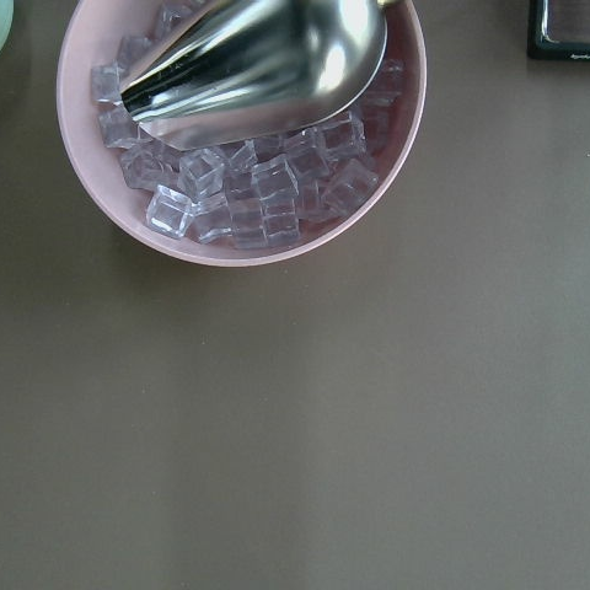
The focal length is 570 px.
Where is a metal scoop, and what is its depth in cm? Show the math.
Location: (252, 68)
Endpoints: (120, 88), (385, 44)
Apparent span = sqrt((385 - 120)^2 + (88 - 44)^2) = 269 px
Real span: about 15.7 cm
Distance from the camera = focal length * real span / apparent span = 570 * 15.7 / 269 = 33.3 cm
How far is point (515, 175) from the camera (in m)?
0.39
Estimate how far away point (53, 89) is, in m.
0.42
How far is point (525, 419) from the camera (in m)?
0.38
